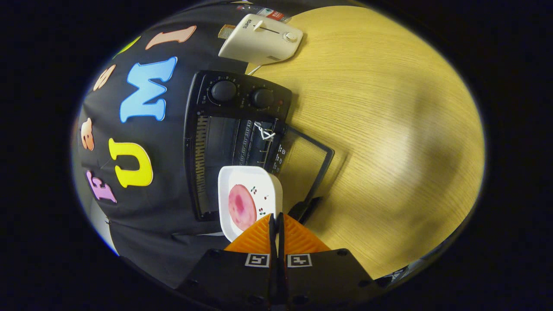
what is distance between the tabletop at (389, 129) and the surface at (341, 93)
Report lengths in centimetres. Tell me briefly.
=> Roughly 9.1cm.
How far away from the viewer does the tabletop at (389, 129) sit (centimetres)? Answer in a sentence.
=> It's 12.7cm away.
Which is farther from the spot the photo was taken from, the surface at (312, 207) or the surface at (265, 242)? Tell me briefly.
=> Probably the surface at (312, 207).
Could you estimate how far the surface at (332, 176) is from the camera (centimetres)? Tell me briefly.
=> 19.9cm, roughly.
